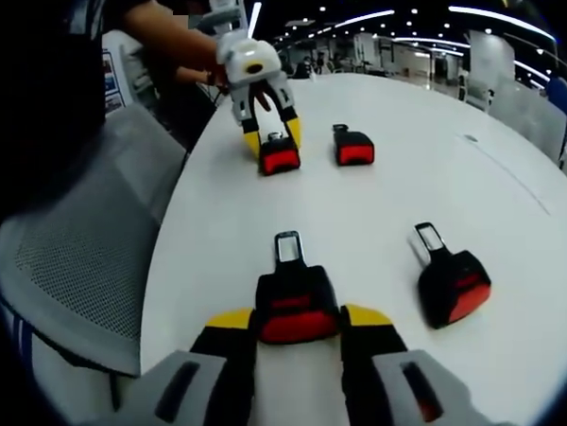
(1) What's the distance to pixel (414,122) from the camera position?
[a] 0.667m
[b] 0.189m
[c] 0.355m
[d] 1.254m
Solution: c
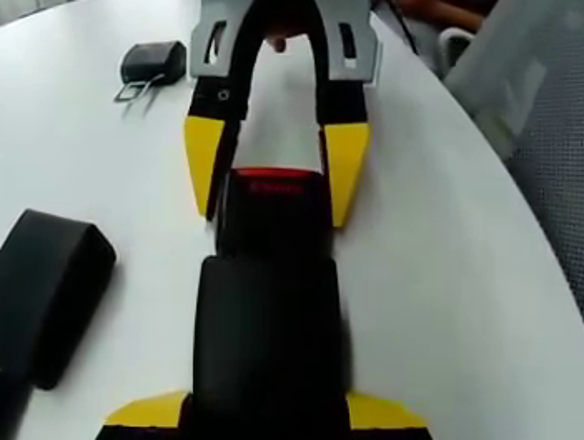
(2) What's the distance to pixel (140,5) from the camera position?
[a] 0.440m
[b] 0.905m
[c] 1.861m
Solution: a
